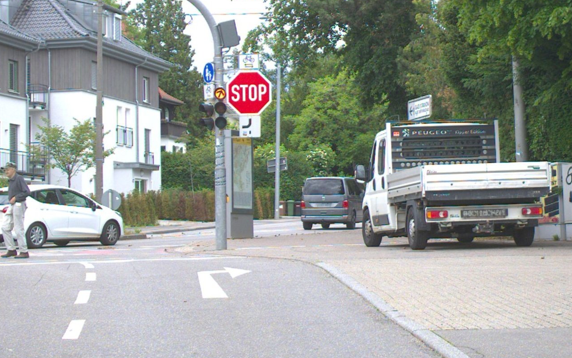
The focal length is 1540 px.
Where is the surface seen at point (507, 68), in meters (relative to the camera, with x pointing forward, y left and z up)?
(29.65, -4.28, 2.12)

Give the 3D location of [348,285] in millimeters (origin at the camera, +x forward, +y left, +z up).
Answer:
(16305, -662, -1122)

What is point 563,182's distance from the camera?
24.4 meters

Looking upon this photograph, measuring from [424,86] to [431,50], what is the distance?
2.90 feet

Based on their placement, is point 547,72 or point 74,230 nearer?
point 547,72

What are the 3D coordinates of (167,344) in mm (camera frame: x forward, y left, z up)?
(11475, 879, -1218)

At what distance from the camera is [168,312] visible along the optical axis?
13.7m

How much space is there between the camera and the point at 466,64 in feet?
103

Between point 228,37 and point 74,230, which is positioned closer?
point 228,37

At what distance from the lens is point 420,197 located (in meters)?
25.5

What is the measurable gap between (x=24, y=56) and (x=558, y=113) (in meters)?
48.2

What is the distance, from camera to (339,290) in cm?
1561

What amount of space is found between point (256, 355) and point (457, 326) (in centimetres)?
213

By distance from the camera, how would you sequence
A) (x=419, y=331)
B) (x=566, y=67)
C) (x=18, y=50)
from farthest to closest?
(x=18, y=50), (x=566, y=67), (x=419, y=331)

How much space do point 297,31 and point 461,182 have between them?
18377 millimetres

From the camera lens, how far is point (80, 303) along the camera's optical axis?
582 inches

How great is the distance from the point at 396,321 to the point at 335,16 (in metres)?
26.3

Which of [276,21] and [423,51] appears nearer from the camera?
[423,51]

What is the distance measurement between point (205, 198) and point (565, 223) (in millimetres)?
51319

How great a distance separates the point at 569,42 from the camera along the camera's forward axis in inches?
1046

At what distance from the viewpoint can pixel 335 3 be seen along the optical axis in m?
38.8

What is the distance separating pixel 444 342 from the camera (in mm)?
11391

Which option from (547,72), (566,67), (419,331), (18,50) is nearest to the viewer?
(419,331)
